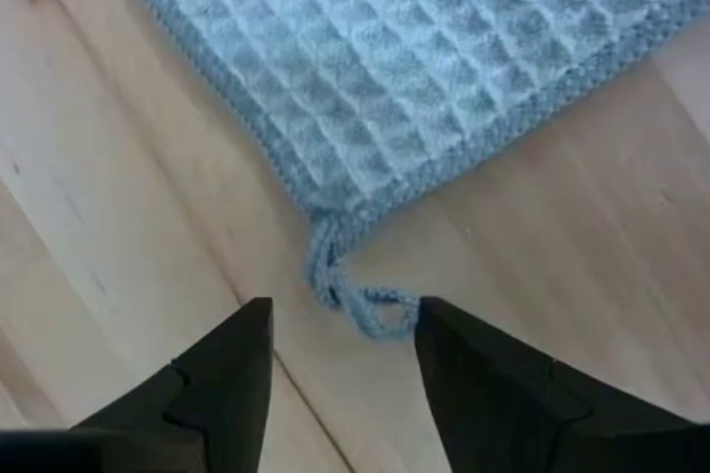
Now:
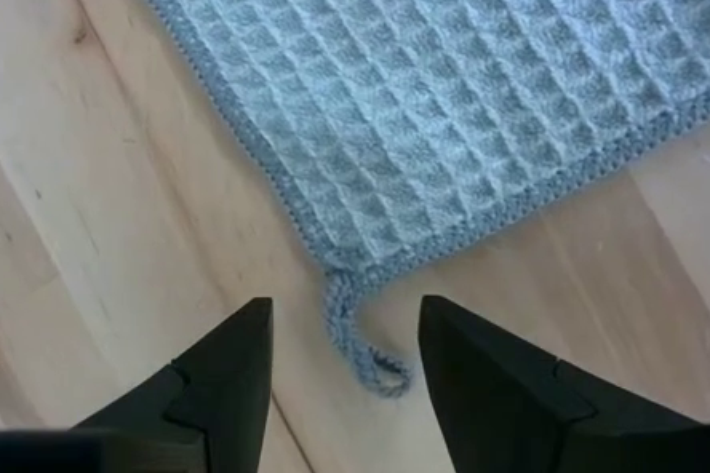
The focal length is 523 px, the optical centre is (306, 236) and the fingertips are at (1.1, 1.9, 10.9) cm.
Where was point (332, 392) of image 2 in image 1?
[332, 346]
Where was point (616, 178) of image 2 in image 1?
[638, 69]
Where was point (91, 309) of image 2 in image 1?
[85, 283]
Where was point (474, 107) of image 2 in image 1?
[464, 10]
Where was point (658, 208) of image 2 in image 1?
[691, 103]
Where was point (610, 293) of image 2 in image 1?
[640, 207]
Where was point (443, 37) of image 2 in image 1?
out of view
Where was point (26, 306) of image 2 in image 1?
[21, 286]
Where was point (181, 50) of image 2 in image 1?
out of view
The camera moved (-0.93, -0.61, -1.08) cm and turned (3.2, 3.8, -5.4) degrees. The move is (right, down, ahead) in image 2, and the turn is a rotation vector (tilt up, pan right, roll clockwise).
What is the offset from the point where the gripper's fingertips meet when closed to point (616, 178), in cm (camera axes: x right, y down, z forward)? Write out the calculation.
Same point in image 1: (638, 69)
Lens distortion: small
Without the rotation = (638, 69) rotated by (-3.2, -3.8, 5.4) degrees = (599, 135)
Shift in y = 135 - 178 = -43 px
Pixels from centre = 135 - 236 = -101 px
Depth = (focal length · move down - pixels from centre · move ahead) / shift = (523 · (-0.61) - (-101) · (-1.08)) / (-43) = (-319.03 - 109.08) / (-43) = -428.11 / (-43) = 10.0 cm
Right of the camera = (x - centre x) · depth / focal length = (616 - 306) · 10.0 / 523 = 5.9 cm
Down from the camera = (y - centre y) · depth / focal length = (178 - 236) · 10.0 / 523 = -1.1 cm
From the fingertips = (right, down, depth) - fingertips = (5.9, -1.1, 10.0) - (1.1, 1.9, 10.9) = (4.8, -3.0, -0.9) cm
Would the fingertips close on that exact spot? no
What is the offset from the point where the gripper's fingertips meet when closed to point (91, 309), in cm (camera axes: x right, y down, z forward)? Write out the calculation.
Same point in image 1: (85, 283)
Lens distortion: small
Without the rotation = (85, 283) rotated by (-3.2, -3.8, 5.4) degrees = (36, 291)
Shift in x = 36 - 91 = -55 px
Pixels from centre = 36 - 306 = -270 px
Depth = (focal length · move right - pixels from centre · move ahead) / shift = (523 · (-0.93) - (-270) · (-1.08)) / (-55) = (-486.39 - 291.6) / (-55) = -777.99 / (-55) = 14.1 cm
Right of the camera = (x - centre x) · depth / focal length = (91 - 306) · 14.1 / 523 = -5.8 cm
Down from the camera = (y - centre y) · depth / focal length = (309 - 236) · 14.1 / 523 = 2.0 cm
From the fingertips = (right, down, depth) - fingertips = (-5.8, 2.0, 14.1) - (1.1, 1.9, 10.9) = (-6.9, 0.1, 3.2) cm
Would the fingertips close on that exact spot? no
